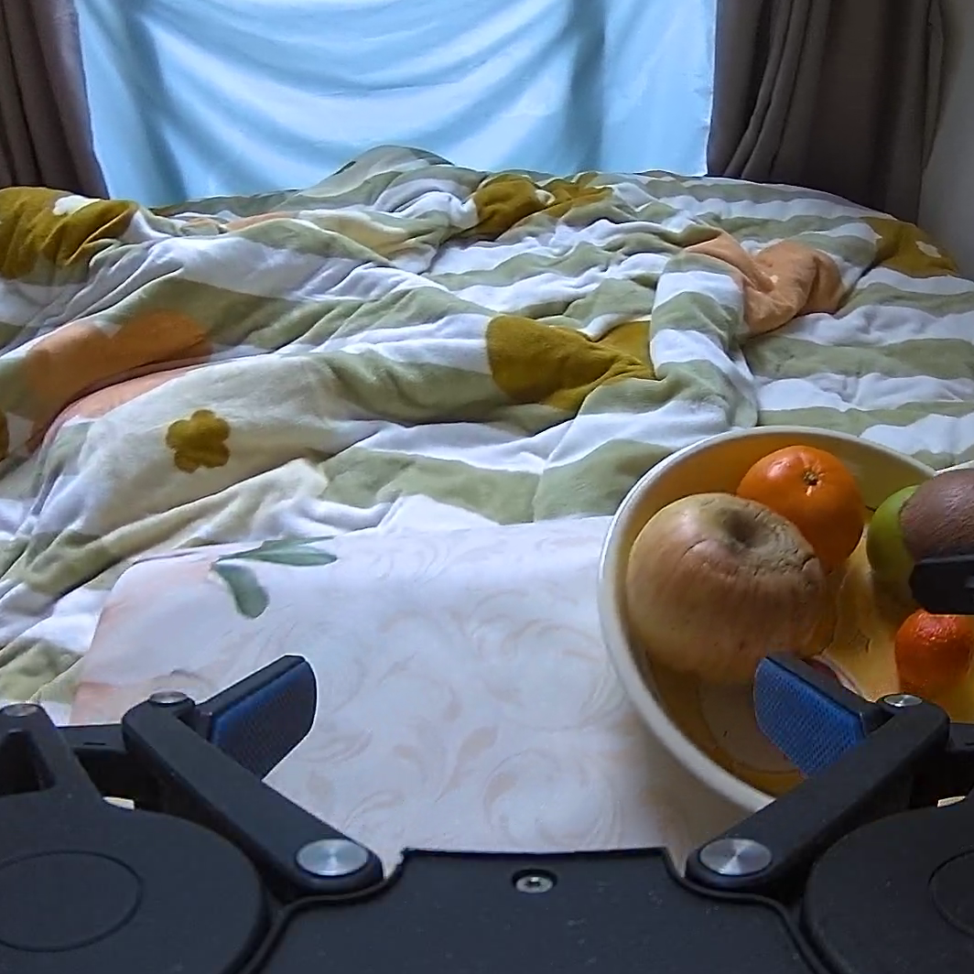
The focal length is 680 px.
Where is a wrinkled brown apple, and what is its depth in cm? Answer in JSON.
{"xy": [725, 583], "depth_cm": 20.7}
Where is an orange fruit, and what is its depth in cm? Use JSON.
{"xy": [801, 483], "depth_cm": 26.1}
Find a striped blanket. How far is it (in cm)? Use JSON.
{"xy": [114, 384], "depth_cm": 64.4}
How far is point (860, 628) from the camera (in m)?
0.261
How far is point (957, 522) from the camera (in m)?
0.192
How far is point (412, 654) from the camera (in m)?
0.265
